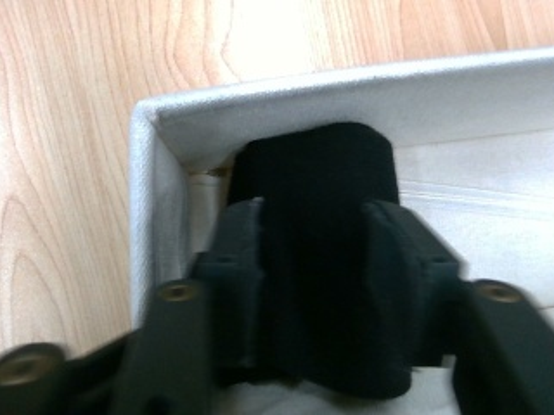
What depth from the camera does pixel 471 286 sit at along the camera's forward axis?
0.070m

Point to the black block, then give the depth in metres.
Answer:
[309,260], 0.141 metres

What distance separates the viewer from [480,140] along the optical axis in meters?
0.210

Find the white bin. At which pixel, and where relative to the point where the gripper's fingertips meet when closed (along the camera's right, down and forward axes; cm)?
[437,89], offset (4.0, -4.4, 0.5)

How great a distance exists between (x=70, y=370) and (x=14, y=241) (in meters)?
0.156

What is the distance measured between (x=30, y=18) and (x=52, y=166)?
78mm

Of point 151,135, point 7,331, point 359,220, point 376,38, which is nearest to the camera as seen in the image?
point 151,135

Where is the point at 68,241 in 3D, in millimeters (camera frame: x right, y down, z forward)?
(-102, 16, 184)

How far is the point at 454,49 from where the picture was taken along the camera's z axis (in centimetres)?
21.2

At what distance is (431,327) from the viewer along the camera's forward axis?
7.6 cm

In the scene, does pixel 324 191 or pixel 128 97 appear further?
pixel 128 97

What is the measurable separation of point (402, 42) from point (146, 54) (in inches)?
5.50

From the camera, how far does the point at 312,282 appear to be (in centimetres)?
14.3

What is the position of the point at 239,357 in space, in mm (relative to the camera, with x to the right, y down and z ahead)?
(-8, 32, 80)

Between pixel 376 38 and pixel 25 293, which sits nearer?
pixel 25 293

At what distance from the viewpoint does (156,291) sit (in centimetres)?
6.9

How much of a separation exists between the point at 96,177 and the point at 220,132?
96mm

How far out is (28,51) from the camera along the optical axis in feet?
0.624

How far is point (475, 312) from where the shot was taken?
64 millimetres
